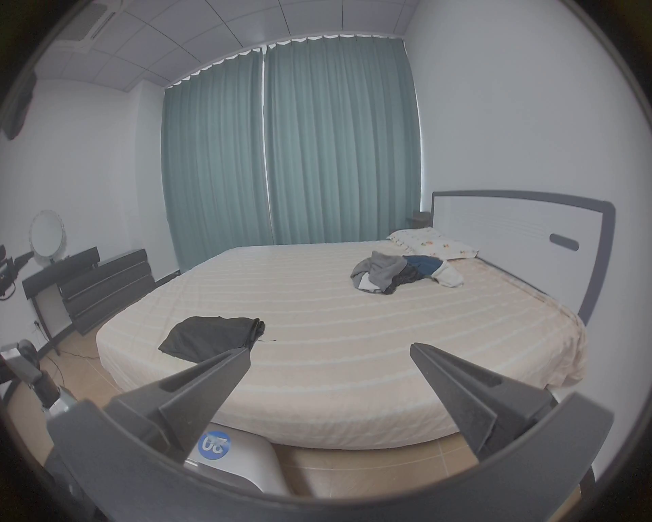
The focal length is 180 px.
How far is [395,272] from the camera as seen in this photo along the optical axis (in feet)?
2.387

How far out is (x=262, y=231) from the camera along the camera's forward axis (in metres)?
1.987

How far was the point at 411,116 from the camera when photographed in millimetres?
1475

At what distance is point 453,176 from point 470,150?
0.913 feet

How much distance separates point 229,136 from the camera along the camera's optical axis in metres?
1.630

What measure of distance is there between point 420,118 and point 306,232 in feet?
6.042

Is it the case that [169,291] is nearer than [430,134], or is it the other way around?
[169,291]

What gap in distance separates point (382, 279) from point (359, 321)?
21.3 centimetres

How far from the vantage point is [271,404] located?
0.300 m

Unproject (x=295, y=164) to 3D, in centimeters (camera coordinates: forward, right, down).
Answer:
(173.9, -32.5, -104.2)

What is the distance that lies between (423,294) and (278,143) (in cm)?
195.4

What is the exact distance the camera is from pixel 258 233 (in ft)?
6.559

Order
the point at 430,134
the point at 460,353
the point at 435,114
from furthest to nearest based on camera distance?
the point at 430,134
the point at 435,114
the point at 460,353

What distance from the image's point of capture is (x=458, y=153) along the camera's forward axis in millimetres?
1029

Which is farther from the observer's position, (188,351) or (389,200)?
(389,200)

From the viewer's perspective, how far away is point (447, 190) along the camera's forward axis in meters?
1.270

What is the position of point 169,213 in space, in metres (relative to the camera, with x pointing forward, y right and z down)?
(1.952, -2.234, -0.679)

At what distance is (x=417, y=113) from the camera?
1454 mm

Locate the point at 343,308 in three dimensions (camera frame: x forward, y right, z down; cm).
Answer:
(62.2, 6.4, 17.0)

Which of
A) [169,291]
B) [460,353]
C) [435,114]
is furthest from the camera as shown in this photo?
[435,114]

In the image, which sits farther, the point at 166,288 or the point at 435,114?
the point at 435,114

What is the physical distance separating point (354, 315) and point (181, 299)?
80.4 centimetres

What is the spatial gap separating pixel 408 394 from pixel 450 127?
1.779 meters
